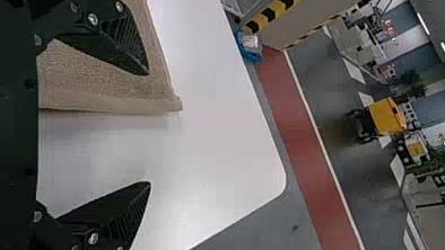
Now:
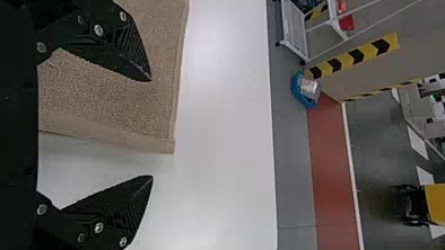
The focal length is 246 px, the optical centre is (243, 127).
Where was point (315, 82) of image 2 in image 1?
[255, 36]
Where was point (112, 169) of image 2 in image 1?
[134, 137]
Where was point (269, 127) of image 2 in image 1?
[246, 74]
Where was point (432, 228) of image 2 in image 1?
[380, 139]
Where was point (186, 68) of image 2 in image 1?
[159, 30]
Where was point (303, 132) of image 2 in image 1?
[257, 87]
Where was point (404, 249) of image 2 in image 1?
[365, 163]
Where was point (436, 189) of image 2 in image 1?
[377, 106]
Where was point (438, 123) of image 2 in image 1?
[367, 49]
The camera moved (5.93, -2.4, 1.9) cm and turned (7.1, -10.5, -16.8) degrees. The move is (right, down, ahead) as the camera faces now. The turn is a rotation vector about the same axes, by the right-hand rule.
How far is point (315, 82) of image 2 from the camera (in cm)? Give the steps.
Same point in image 1: (255, 36)
Lens distortion: small
Without the rotation = (255, 36) rotated by (-7.1, 10.5, 16.8) degrees = (321, 80)
Parallax in x = 321 - 315 = 6 px, too small to triangulate
Estimated depth: about 213.7 cm
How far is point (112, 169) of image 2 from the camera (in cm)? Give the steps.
Same point in image 1: (134, 137)
Lens distortion: small
Without the rotation = (134, 137) rotated by (-7.1, 10.5, 16.8) degrees = (181, 142)
Parallax in x = 181 - 112 = 69 px
Pixels from centre = 181 - 243 = -62 px
Depth = (focal length * move right - pixels from centre * move ahead) / parallax = (246 * 5.93 - (-62) * 1.9) / 69 = (1458.78 - (-117.8)) / 69 = 1576.58 / 69 = 22.8 cm
